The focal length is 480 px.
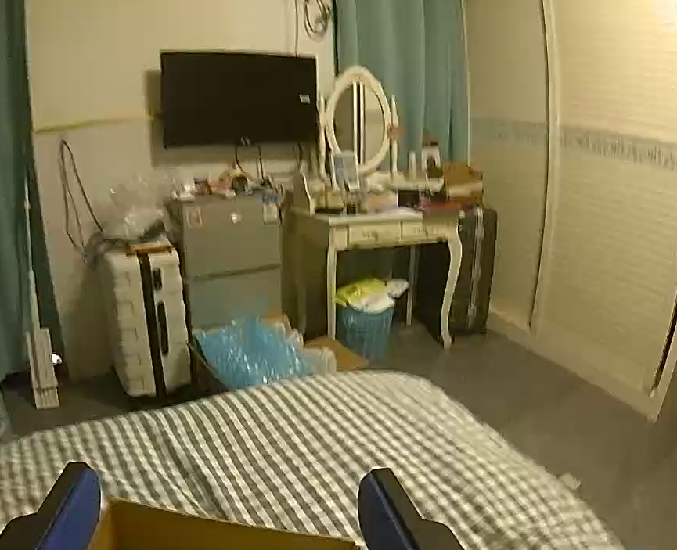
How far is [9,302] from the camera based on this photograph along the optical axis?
1754 millimetres

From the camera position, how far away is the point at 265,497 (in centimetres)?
49.6

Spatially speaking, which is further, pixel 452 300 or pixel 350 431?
pixel 452 300

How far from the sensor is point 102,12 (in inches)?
65.43

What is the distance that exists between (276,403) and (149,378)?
1248 mm

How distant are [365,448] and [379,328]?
1.603m

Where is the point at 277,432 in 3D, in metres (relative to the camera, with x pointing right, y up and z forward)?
(-0.077, -0.206, 0.609)

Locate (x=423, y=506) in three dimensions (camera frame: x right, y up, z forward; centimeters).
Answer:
(10.4, -24.9, 48.7)

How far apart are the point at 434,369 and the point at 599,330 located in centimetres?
85.2

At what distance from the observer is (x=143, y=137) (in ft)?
6.156

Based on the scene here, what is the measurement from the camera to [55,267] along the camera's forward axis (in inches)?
70.92

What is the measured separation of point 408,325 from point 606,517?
4.971ft

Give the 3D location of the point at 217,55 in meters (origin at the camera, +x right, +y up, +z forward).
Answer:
(-0.468, 0.958, 1.885)

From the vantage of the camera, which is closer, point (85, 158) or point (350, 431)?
point (350, 431)

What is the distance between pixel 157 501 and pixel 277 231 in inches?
59.48

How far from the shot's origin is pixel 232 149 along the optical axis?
208.4 centimetres

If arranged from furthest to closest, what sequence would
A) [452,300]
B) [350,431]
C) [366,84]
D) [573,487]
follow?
1. [452,300]
2. [366,84]
3. [573,487]
4. [350,431]

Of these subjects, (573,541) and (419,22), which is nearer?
(573,541)

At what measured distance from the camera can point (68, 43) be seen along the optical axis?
5.334 feet

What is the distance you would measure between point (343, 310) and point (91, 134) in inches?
52.30

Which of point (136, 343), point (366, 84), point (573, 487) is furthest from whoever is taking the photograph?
point (366, 84)

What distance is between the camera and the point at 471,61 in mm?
2541

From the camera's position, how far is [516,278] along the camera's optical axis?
252.3 cm
